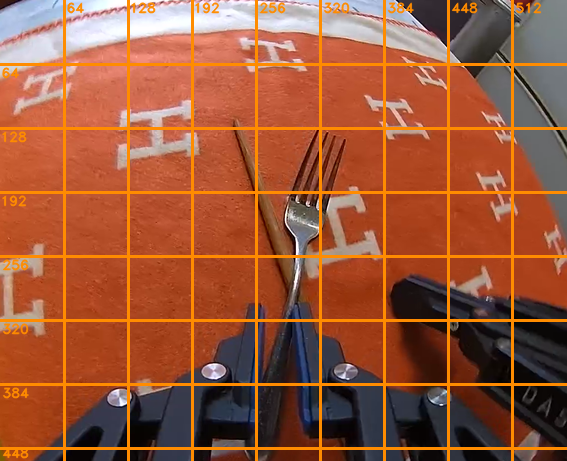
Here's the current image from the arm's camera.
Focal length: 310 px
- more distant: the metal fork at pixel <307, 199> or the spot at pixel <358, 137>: The spot at pixel <358, 137>.
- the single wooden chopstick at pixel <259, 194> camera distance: 15.3 cm.
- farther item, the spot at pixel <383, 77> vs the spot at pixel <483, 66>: The spot at pixel <483, 66>.
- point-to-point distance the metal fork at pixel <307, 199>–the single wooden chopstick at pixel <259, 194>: 2.6 cm.
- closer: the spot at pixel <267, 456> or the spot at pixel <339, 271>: The spot at pixel <267, 456>.
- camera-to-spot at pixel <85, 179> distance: 13.5 cm.
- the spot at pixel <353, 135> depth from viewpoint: 19.2 cm.
